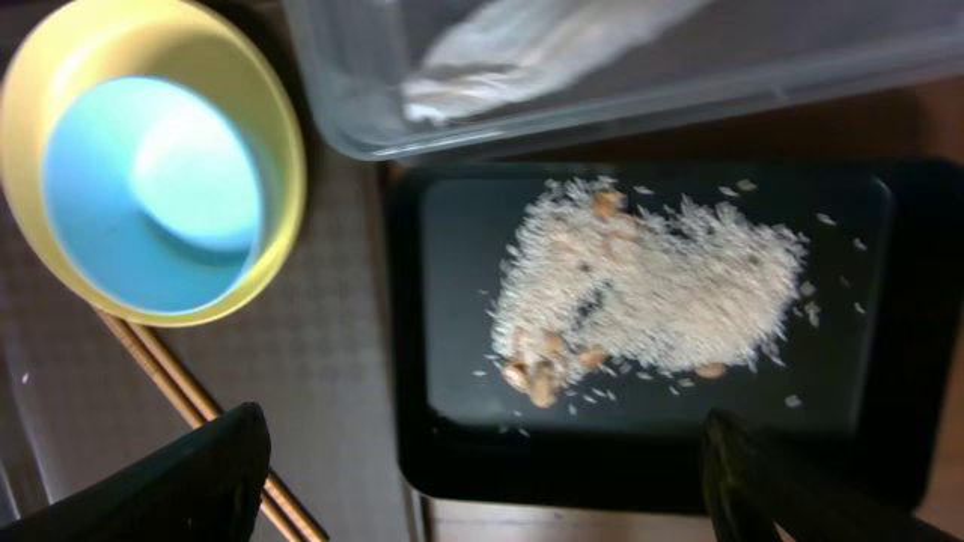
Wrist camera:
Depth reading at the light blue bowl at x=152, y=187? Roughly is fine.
29 cm

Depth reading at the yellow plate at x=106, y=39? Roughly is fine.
27 cm

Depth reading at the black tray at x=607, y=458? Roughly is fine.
30 cm

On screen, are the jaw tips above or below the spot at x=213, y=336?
Below

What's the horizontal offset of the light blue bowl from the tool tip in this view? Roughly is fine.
20 cm left

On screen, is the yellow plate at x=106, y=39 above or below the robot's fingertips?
Above

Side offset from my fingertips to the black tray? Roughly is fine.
8 cm right

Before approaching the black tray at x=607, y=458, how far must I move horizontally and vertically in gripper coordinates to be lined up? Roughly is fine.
8 cm right; 16 cm down

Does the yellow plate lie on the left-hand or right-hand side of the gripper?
Left

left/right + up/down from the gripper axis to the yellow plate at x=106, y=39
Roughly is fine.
21 cm left; 8 cm up

